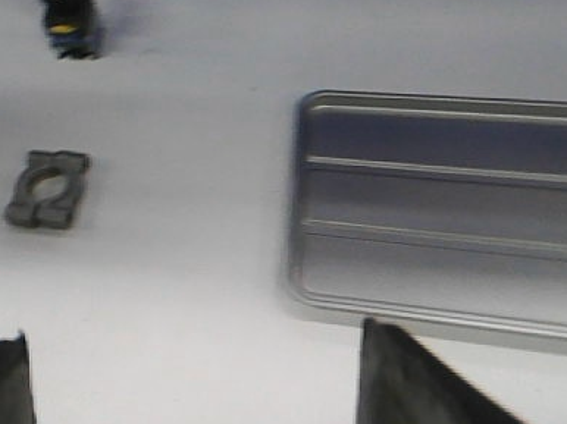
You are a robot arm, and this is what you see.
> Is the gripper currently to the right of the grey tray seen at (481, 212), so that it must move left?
no
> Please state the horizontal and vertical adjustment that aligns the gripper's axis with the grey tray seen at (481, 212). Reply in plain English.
To center the grey tray seen at (481, 212) on the tool axis, the gripper moves 6.4 in to the right and 3.3 in down.
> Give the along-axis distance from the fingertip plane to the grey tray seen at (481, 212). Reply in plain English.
Projected onto the approach axis, the distance from the fingertips to the grey tray seen at (481, 212) comes to 11.0 in.
